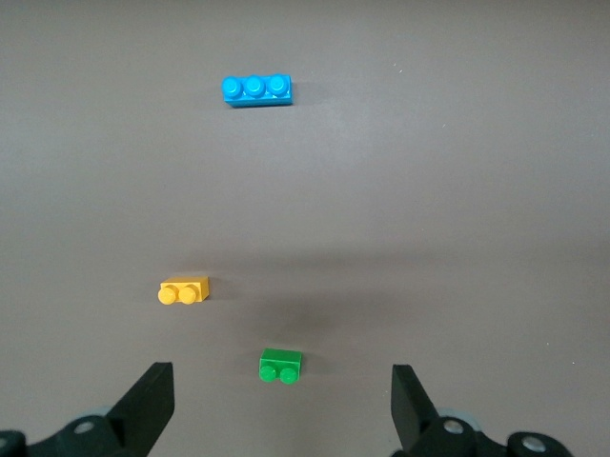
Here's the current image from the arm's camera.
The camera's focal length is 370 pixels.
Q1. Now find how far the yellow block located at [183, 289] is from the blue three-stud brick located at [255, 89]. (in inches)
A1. 12.0 inches.

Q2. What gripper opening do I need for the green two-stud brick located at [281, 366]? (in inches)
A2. 2.5 inches.

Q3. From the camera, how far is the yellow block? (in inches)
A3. 21.5 inches.

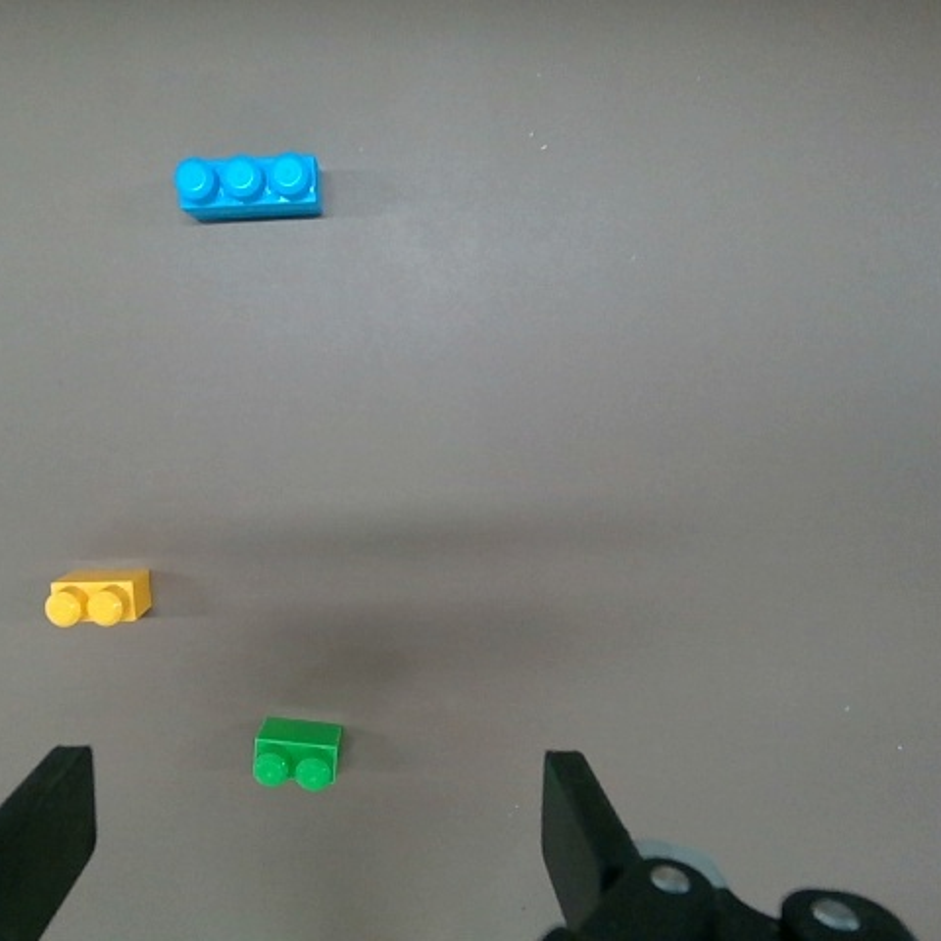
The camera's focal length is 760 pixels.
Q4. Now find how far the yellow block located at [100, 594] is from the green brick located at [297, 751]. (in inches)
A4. 7.3 inches.

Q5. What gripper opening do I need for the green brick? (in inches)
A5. 1.8 inches.

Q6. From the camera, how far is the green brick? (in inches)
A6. 22.4 inches.

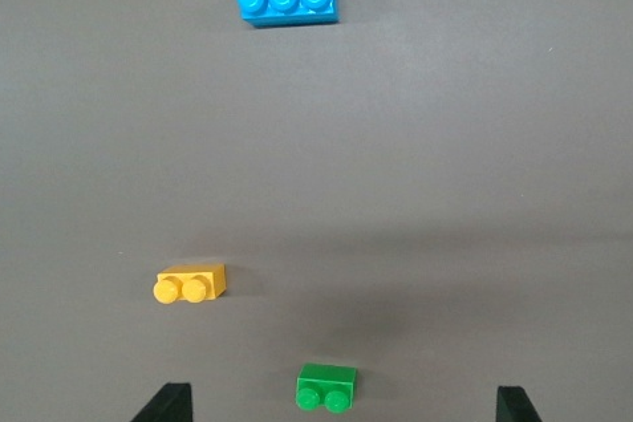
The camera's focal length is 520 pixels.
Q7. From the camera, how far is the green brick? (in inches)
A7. 22.4 inches.

